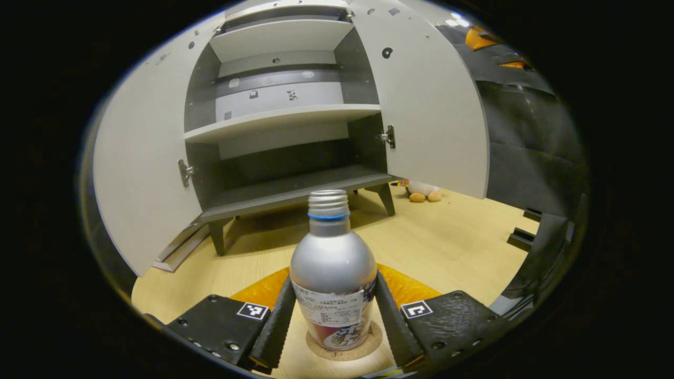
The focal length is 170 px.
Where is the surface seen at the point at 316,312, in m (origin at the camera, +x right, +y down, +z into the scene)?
(-0.013, 0.093, 0.087)

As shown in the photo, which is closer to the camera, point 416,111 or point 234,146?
point 416,111

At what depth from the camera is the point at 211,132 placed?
0.248 meters

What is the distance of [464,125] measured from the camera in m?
0.163

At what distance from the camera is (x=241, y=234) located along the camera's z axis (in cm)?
40.8

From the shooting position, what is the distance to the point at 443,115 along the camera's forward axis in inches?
7.57

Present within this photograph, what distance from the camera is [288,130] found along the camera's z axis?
50.9 cm

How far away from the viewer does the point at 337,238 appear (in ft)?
0.323

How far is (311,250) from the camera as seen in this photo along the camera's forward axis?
0.316ft

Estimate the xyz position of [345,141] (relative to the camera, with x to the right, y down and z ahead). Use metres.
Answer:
(0.035, -0.213, 0.586)

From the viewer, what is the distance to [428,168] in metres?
0.256

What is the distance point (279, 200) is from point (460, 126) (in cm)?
32.9

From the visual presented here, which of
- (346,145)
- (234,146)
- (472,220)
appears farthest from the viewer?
(346,145)

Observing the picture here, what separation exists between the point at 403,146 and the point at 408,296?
0.981ft

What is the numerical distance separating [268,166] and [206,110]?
0.312 metres

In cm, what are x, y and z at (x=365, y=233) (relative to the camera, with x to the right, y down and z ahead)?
(6.5, 10.2, 35.5)

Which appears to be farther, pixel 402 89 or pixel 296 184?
pixel 296 184

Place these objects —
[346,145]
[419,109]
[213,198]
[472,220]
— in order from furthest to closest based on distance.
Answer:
[346,145]
[213,198]
[472,220]
[419,109]

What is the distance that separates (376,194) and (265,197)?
0.369m

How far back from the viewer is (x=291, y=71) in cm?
46.0

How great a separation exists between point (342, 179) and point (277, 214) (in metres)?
0.263

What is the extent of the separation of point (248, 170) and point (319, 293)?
1.731 ft

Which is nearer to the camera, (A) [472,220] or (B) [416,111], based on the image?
(B) [416,111]
